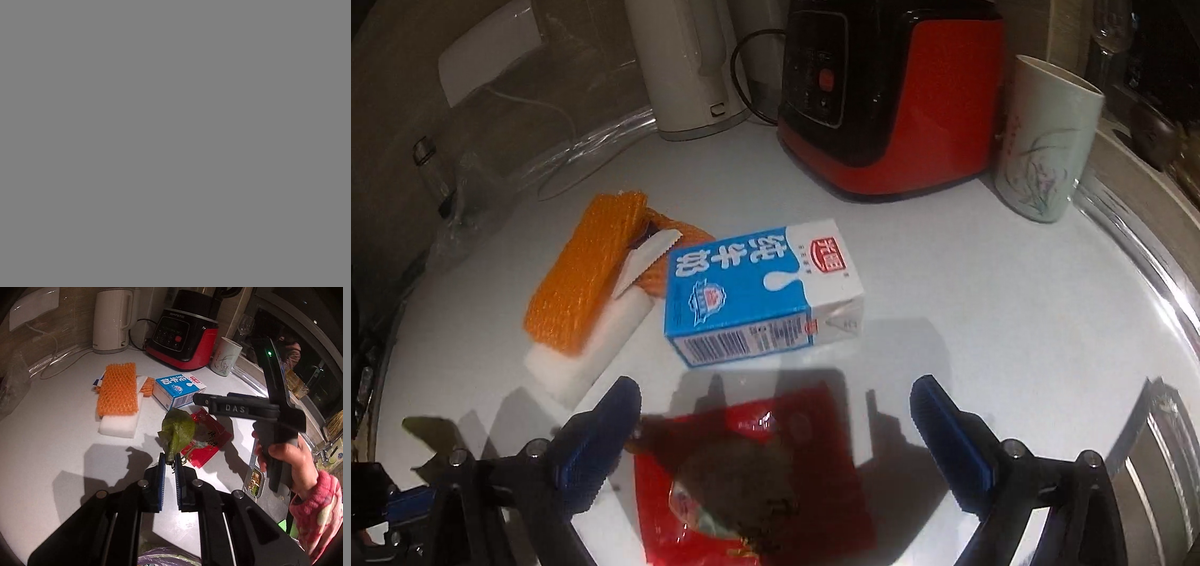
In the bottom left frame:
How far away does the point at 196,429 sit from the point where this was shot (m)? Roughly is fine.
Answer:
Estimated at 0.25 m.
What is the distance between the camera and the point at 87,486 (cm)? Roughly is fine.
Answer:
It's about 15 cm away.
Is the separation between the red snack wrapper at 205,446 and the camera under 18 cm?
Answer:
Nope
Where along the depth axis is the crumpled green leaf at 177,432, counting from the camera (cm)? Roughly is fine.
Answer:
It's 12 cm away.
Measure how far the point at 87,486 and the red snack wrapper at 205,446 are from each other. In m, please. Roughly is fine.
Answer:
0.21 m or so.
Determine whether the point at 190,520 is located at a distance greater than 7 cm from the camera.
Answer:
Yep
